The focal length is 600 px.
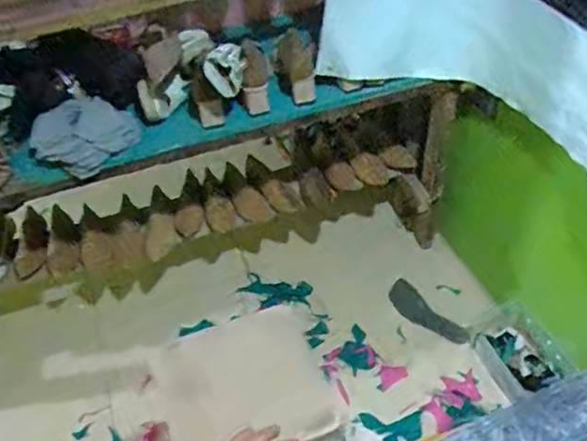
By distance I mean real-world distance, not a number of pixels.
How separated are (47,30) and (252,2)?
1.347 ft

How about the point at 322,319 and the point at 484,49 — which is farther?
the point at 322,319

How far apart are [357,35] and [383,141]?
0.42 meters

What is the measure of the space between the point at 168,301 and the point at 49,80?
69.9cm

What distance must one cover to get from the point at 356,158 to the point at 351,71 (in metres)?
0.42

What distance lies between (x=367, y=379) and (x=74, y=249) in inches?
32.00

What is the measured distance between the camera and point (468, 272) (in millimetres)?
1725

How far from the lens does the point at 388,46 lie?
125.0cm

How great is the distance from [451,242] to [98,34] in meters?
1.10

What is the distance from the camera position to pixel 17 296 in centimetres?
162.2

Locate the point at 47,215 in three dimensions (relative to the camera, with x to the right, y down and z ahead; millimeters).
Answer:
(-644, -13, 1546)

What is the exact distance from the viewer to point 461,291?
1.73 meters

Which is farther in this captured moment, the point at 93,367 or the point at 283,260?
the point at 283,260

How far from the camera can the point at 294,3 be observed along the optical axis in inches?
50.70

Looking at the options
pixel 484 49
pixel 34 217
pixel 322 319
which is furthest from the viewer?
pixel 322 319

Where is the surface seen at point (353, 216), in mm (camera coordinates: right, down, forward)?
(178, -13, 1793)

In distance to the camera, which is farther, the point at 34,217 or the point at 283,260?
the point at 283,260

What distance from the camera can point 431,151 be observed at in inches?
63.33

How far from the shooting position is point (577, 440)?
629 millimetres

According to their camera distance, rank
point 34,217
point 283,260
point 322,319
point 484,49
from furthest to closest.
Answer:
point 283,260 → point 322,319 → point 34,217 → point 484,49

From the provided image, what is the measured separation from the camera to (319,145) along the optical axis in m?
1.62

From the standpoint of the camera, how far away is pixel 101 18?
107.8 cm

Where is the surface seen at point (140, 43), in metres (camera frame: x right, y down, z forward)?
(-0.318, -0.367, 1.233)
